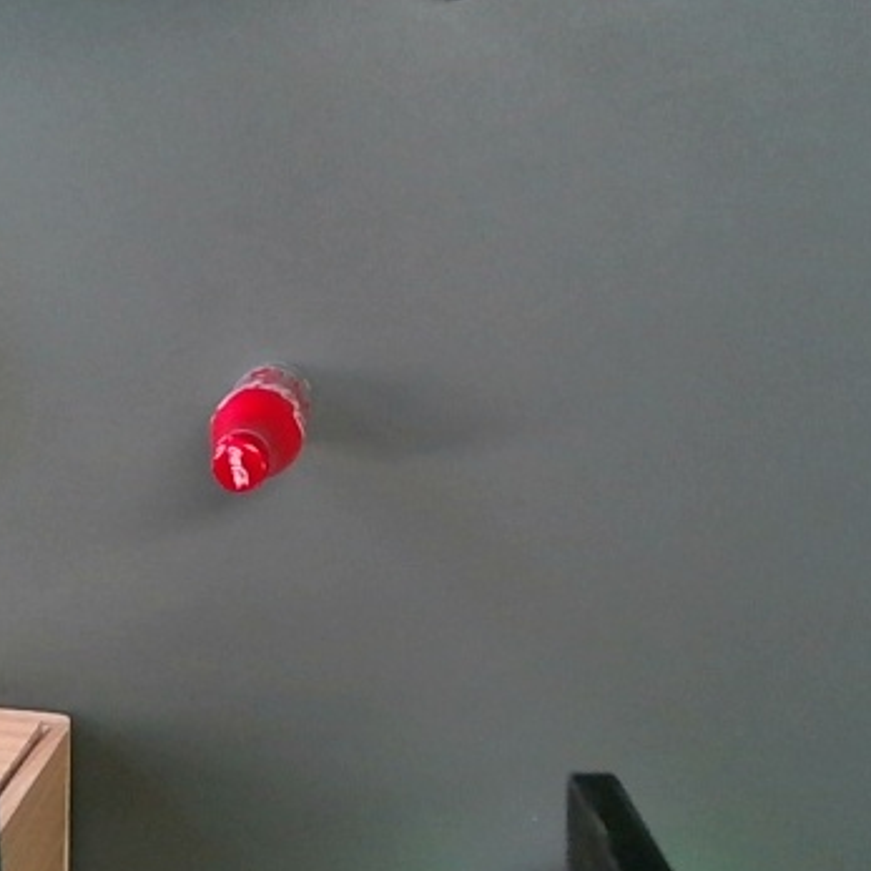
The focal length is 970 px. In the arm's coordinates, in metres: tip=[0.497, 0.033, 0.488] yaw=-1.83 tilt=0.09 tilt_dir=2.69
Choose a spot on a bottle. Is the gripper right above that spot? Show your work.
Bottle: pixel (257, 422)
Spot straight below the gripper: (333, 376)
Offset right in the picture ≈ -0.038 m
Offset up in the picture ≈ -0.006 m
Picture right, in the arm's axes = (cos(yaw), sin(yaw)) = (cos(-1.83), sin(-1.83)) = (-0.256, -0.967)
Picture up, in the arm's axes = (-sin(yaw), cos(yaw)) = (0.967, -0.256)
Move = offset right × picture right + offset up × picture up = -0.038 × (-0.256, -0.967) + (-0.006) × (0.967, -0.256) = (0.004, 0.038) m
New position = tip + move = (0.497, 0.033) + (0.004, 0.038) = (0.501, 0.071) m
Length of the move = √(0.004² + 0.038²) = 0.038 m
Lined up (within 0.02 m)? 0.038 ≥ 0.02, so no
